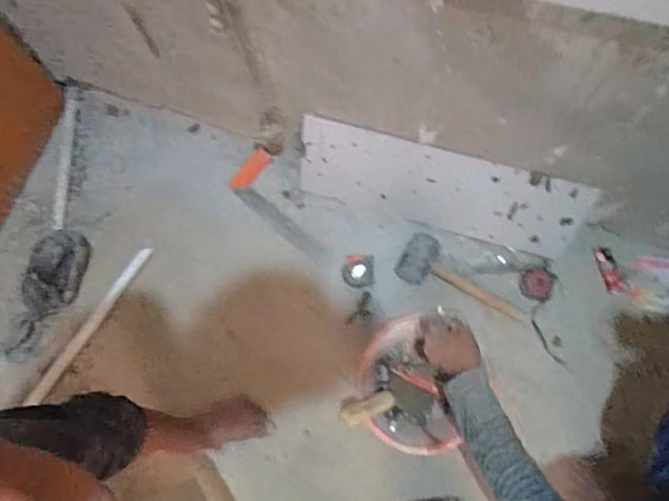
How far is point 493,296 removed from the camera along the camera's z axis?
1095 mm

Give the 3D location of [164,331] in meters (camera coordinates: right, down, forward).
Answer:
(-0.385, 0.184, 1.152)

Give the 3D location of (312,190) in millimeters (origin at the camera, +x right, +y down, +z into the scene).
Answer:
(-52, -141, 1188)

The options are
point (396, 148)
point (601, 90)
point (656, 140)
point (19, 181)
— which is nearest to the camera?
point (601, 90)

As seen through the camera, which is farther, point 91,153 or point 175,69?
point 91,153

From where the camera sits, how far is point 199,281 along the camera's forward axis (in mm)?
1178

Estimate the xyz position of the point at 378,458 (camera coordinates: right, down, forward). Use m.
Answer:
(0.088, 0.416, 1.013)

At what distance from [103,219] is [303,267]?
50.3cm

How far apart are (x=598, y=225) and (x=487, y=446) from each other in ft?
1.838

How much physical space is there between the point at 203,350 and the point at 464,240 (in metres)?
0.641

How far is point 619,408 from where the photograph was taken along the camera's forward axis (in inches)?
41.53

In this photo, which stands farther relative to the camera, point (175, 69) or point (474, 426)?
point (175, 69)

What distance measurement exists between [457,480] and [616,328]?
48.0cm

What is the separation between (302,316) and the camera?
3.775 feet

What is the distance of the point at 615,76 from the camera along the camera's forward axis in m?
0.679

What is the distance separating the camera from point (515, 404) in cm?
105.8

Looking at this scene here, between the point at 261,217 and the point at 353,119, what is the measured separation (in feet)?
1.145

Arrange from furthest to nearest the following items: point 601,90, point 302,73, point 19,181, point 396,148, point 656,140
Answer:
1. point 19,181
2. point 396,148
3. point 302,73
4. point 656,140
5. point 601,90

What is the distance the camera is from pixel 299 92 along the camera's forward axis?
99.3 cm

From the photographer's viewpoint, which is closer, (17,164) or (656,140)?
(656,140)

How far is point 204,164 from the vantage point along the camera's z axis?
1.255 m

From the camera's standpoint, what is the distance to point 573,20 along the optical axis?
609 millimetres

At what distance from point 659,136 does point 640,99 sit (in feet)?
0.363
